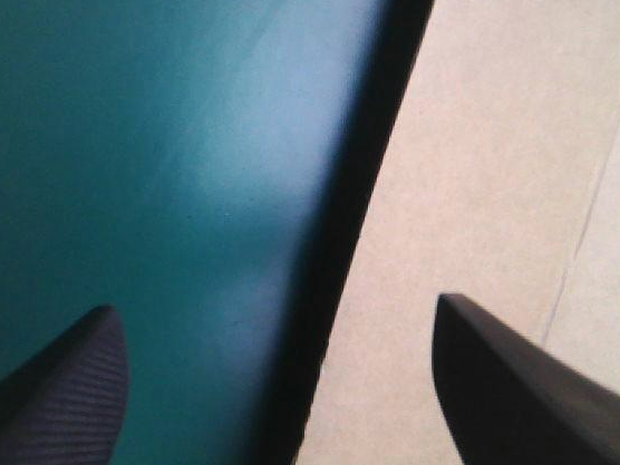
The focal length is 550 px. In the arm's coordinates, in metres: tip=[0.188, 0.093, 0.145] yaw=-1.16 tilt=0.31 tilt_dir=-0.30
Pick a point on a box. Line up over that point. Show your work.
Box: pixel (502, 178)
Where the gripper would land: (232, 257)
Error right in the picture ≈ 0.106 m
Error up in the picture ≈ 0.023 m
Picture right, in the arm's axes = (cos(yaw), sin(yaw)) = (cos(-1.16), sin(-1.16)) = (0.399, -0.917)
Picture up, in the arm's axes = (-sin(yaw), cos(yaw)) = (0.917, 0.399)
Move = error right × picture right + error up × picture up = 0.106 × (0.399, -0.917) + 0.023 × (0.917, 0.399) = (0.063, -0.088) m
Target = tip + move = (0.188, 0.093) + (0.063, -0.088) = (0.251, 0.005) m
Distance to move = √(0.063² + (-0.088)²) = 0.108 m
Already lined up (within 0.02 m)? 0.108 ≥ 0.02, so no
